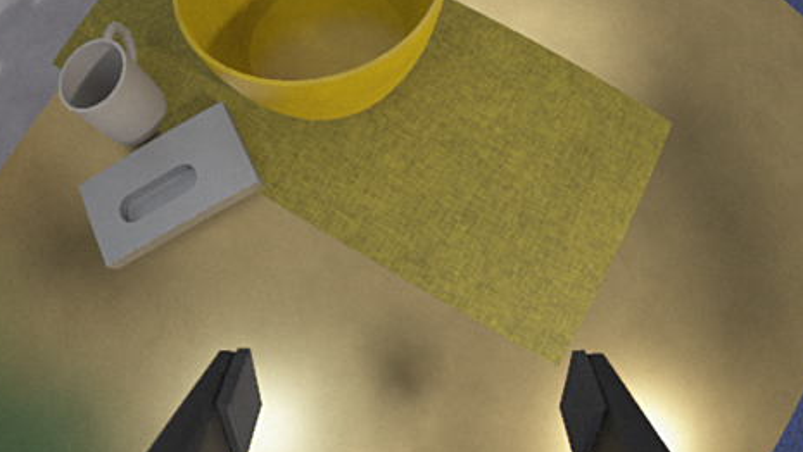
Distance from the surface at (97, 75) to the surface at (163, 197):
14.5 centimetres
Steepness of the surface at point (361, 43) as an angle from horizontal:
0°
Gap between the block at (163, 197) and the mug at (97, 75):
1.8 centimetres
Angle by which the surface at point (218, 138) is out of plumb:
90°
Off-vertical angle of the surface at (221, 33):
15°
